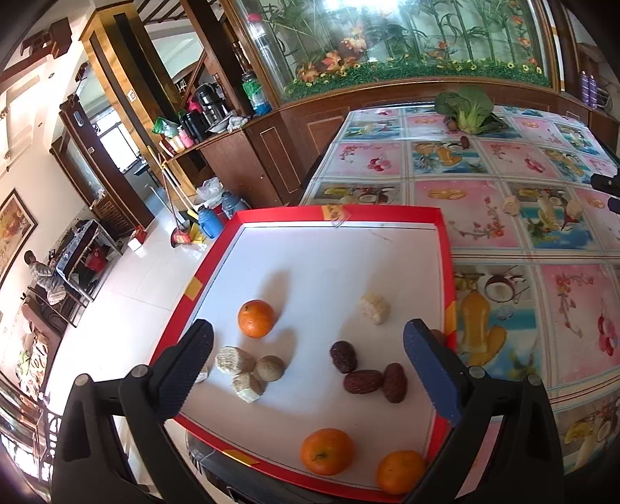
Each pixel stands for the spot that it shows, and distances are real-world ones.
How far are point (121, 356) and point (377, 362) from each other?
6.758 feet

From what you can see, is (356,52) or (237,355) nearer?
(237,355)

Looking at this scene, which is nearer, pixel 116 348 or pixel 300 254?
pixel 300 254

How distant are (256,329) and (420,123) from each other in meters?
0.532

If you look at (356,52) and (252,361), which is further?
(356,52)

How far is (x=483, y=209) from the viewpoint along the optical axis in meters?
0.232

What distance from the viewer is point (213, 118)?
55.66 inches

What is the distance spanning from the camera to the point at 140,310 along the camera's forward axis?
5.330ft

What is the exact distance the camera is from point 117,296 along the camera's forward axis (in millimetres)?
1948

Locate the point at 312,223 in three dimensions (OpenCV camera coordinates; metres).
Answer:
(0.006, -0.040, 0.291)

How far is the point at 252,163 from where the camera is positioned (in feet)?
4.642

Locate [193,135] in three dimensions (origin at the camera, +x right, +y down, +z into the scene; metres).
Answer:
(-0.772, -0.808, 1.331)

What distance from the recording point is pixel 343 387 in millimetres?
152

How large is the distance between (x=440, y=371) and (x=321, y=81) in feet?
4.743

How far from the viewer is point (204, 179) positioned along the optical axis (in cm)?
188.2

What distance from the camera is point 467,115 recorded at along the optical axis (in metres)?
0.325

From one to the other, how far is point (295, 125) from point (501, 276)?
1426 mm

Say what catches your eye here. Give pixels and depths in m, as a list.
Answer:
- red-rimmed white tray [445, 247]: 0.192 m
- green leafy vegetable [467, 107]: 0.316 m
- round brown fruit [270, 368]: 0.168 m
